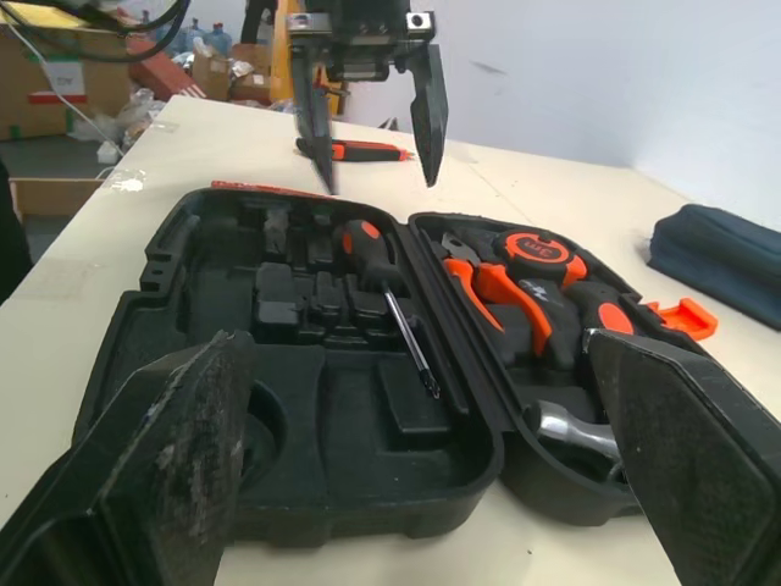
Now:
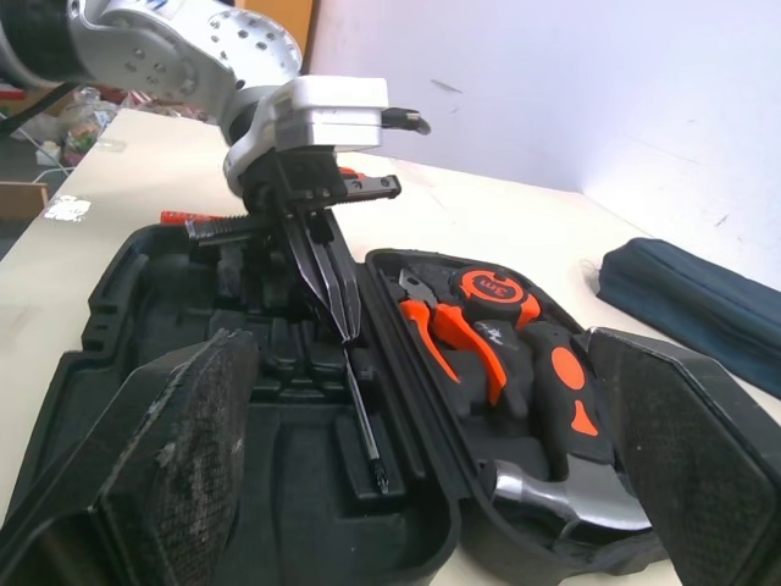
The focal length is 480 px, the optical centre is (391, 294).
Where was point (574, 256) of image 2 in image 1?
[623, 227]
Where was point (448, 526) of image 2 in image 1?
[491, 453]
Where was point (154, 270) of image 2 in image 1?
[205, 229]
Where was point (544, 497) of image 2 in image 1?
[591, 438]
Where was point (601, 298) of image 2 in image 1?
[651, 266]
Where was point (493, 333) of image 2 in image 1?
[538, 290]
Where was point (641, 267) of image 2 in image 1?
[696, 233]
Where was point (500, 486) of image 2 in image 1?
[545, 425]
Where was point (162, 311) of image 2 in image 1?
[213, 265]
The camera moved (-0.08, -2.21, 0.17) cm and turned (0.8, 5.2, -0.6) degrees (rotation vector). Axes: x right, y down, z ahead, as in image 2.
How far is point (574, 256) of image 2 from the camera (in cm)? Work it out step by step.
In image 1: (623, 227)
Lens distortion: small
Without the rotation = (623, 227) rotated by (-0.8, -5.2, 0.6) degrees = (572, 238)
Shift in y = 238 - 256 = -18 px
Pixels from centre = 238 - 294 = -56 px
Depth = (focal length · move down - pixels from centre · move ahead) / shift = (480 · (-2.21) - (-56) · 0.17) / (-18) = (-1060.8 - (-9.52)) / (-18) = -1051.28 / (-18) = 58.4 cm
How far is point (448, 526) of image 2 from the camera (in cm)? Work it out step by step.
In image 1: (491, 453)
Lens distortion: small
Without the rotation = (491, 453) rotated by (-0.8, -5.2, 0.6) degrees = (445, 459)
Shift in y = 459 - 526 = -67 px
Pixels from centre = 459 - 294 = 165 px
Depth = (focal length · move down - pixels from centre · move ahead) / shift = (480 · (-2.21) - 165 · 0.17) / (-67) = (-1060.8 - 28.05) / (-67) = -1088.85 / (-67) = 16.3 cm
